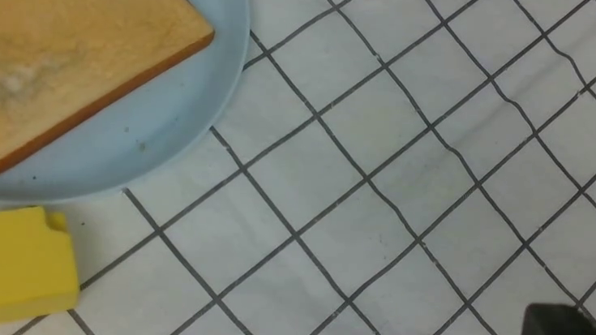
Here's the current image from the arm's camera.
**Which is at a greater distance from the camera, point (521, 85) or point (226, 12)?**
point (521, 85)

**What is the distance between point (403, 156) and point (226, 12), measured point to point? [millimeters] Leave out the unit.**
116

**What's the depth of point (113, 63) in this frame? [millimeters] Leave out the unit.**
325

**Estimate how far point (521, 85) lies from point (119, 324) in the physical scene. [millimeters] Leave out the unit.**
253

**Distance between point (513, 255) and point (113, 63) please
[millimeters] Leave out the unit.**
221

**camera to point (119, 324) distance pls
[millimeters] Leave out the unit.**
316

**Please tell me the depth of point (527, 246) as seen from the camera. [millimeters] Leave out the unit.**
384

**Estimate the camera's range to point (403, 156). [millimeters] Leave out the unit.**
382

